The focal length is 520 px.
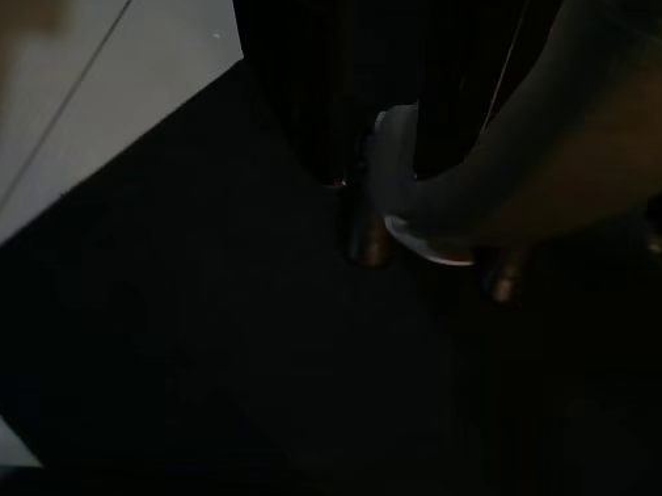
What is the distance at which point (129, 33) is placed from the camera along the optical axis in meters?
0.62

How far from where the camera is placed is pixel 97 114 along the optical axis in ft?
2.01

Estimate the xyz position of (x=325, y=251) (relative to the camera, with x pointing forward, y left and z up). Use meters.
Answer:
(0.610, 0.005, -0.004)

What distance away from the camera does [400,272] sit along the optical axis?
615 millimetres

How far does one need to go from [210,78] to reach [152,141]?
0.10m

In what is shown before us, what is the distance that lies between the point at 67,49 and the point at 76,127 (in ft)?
0.32

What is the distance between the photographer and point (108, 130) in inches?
24.15

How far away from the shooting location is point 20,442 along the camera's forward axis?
575 mm

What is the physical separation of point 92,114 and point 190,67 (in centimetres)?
12.7

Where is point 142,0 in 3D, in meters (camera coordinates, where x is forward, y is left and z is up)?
(0.617, 0.224, 0.294)

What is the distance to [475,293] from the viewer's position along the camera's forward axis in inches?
24.45

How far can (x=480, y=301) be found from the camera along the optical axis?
62.2cm

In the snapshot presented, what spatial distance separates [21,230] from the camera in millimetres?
602

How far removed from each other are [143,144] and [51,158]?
0.11 meters

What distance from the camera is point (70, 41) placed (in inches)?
24.34

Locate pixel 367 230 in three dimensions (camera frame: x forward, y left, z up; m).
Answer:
(0.595, -0.042, 0.020)
